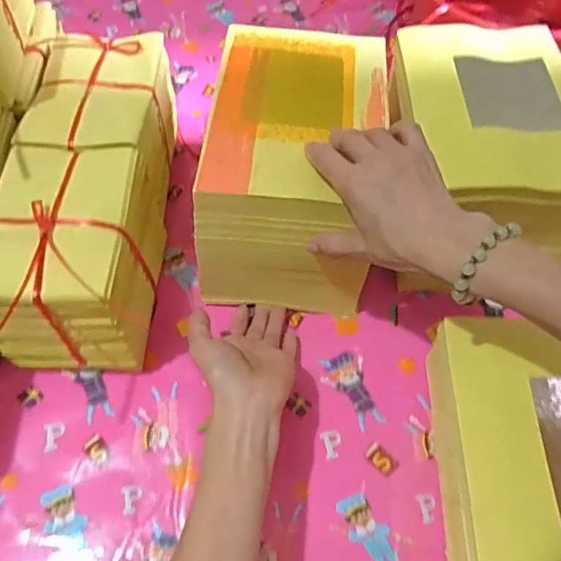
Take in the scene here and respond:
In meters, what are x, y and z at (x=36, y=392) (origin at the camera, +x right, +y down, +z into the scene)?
(-0.227, 0.105, 0.483)

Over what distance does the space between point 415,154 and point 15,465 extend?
0.420m

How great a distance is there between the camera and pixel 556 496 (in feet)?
1.115

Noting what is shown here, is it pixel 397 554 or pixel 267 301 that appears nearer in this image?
pixel 397 554

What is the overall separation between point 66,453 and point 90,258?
18.0 centimetres

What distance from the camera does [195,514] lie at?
13.63 inches

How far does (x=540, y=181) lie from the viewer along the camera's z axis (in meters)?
0.487

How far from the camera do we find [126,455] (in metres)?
0.455

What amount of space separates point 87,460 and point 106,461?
0.017m

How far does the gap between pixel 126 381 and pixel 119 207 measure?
0.540 feet

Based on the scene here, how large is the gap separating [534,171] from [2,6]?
0.524 metres

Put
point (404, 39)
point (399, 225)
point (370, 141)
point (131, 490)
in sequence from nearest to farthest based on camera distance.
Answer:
point (399, 225) → point (370, 141) → point (131, 490) → point (404, 39)

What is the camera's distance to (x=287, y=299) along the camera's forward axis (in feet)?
1.723

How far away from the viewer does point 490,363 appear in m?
0.391

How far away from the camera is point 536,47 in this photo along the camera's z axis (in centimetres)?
51.2

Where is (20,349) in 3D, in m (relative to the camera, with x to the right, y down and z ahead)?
(-0.230, 0.061, 0.458)

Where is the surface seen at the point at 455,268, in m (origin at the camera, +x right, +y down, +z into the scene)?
(0.109, -0.007, 0.321)

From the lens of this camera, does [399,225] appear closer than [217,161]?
Yes

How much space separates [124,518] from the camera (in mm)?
427

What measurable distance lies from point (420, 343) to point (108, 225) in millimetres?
312

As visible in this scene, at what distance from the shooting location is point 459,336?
15.88 inches

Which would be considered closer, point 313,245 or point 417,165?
point 417,165

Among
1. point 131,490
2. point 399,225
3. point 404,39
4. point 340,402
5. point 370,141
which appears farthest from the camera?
point 404,39
